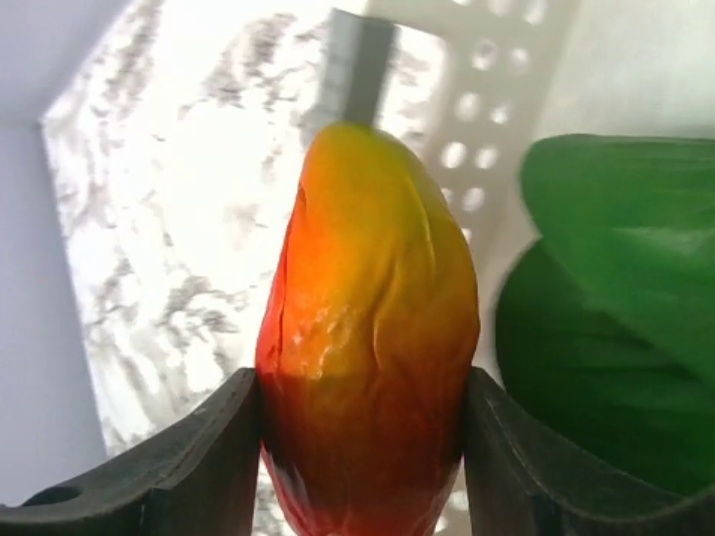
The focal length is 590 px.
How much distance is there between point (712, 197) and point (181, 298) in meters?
0.376

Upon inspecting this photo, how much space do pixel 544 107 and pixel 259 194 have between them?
183 mm

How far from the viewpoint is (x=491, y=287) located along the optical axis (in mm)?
216

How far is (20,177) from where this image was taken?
0.662 metres

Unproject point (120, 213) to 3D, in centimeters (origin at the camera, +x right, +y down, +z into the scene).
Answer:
(-19.3, -4.4, 49.6)

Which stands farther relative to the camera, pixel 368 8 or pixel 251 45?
pixel 251 45

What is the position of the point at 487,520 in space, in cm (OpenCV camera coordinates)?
(2.2, 4.3, 9.7)

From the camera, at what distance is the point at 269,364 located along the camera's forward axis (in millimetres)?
130

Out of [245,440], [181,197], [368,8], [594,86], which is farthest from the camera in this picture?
[181,197]

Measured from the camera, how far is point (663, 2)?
0.543 ft

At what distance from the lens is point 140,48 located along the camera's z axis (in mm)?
426

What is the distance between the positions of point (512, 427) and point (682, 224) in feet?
0.176

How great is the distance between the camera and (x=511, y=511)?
77 millimetres

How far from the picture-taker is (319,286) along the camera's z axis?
0.121 metres

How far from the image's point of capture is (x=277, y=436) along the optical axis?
0.426 ft

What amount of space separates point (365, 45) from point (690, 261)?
3.39 inches

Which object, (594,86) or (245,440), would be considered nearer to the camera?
(245,440)

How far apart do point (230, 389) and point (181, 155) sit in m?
0.306

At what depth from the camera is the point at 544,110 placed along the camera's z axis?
0.196 meters

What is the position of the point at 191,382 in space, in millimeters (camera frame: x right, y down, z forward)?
(-122, 85, 439)

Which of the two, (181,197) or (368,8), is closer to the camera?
(368,8)

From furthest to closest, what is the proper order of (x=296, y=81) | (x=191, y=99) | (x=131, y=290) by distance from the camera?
1. (x=131, y=290)
2. (x=191, y=99)
3. (x=296, y=81)

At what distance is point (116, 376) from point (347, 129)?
1.640ft
